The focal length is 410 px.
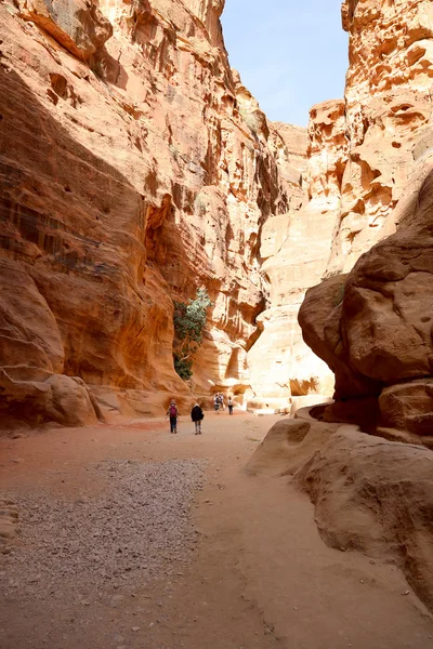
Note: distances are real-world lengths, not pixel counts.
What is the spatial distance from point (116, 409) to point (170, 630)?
14026mm

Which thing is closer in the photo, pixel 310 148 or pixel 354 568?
pixel 354 568

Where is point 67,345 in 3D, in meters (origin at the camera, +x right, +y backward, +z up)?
(-6.08, -16.80, -0.86)

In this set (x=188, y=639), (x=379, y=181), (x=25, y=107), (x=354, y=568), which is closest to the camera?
(x=188, y=639)

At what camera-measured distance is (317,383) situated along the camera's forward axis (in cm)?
2723

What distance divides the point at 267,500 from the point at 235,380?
3042cm

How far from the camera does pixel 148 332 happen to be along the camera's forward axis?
22625 mm

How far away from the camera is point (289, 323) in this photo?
120 feet

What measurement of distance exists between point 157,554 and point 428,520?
2.67m

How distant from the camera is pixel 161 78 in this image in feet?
127

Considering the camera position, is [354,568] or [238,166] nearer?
[354,568]

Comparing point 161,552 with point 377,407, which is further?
point 377,407

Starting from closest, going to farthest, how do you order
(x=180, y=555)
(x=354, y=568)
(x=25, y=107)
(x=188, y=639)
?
(x=188, y=639)
(x=354, y=568)
(x=180, y=555)
(x=25, y=107)

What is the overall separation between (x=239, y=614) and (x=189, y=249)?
31584 millimetres

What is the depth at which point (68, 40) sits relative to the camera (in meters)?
25.4

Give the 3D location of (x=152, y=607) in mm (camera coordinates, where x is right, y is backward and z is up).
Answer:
(-526, -3357, -2311)

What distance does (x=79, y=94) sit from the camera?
931 inches

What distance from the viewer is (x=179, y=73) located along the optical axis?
40844 mm

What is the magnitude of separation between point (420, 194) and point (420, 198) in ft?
0.81

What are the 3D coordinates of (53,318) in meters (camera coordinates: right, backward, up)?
(-6.12, -15.44, 0.22)

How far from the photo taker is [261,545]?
166 inches

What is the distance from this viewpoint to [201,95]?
42188 millimetres

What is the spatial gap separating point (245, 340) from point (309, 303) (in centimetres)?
3143
